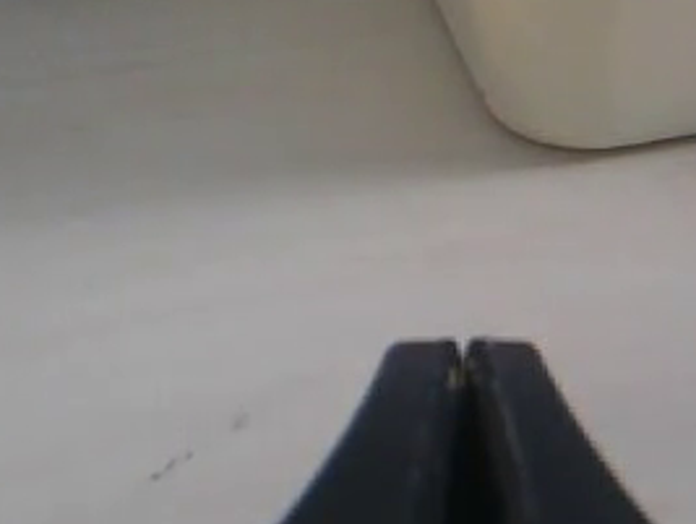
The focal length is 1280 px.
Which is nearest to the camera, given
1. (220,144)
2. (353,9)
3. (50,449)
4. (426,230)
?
(50,449)

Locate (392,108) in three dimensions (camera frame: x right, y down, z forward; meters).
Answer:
(0.018, -0.065, 0.543)

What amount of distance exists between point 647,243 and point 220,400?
0.157 meters

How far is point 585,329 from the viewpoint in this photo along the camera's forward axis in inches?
16.40

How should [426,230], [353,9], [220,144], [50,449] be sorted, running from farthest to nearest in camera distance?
[353,9] > [220,144] > [426,230] > [50,449]

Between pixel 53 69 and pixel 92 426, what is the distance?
0.802 ft

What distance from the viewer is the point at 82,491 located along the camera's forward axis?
387 millimetres

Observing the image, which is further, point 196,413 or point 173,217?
point 173,217

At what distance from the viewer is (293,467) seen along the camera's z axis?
0.384 m

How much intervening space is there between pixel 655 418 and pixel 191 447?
0.450 ft

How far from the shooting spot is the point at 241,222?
48.6cm

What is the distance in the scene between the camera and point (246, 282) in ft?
1.497

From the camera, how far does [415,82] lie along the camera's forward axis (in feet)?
1.834

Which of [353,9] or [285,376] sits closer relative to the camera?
[285,376]

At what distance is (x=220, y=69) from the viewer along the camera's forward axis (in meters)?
0.585

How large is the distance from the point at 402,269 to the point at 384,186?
0.175 ft

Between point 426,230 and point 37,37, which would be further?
point 37,37

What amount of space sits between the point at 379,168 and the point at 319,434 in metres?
0.143

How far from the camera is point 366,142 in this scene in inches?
20.54

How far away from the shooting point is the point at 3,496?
0.390 m

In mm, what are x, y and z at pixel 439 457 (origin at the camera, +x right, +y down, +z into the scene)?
(7, 14, 95)

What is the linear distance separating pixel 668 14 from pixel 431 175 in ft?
0.362

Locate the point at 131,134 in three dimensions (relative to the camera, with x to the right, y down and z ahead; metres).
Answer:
(-0.090, -0.054, 0.546)
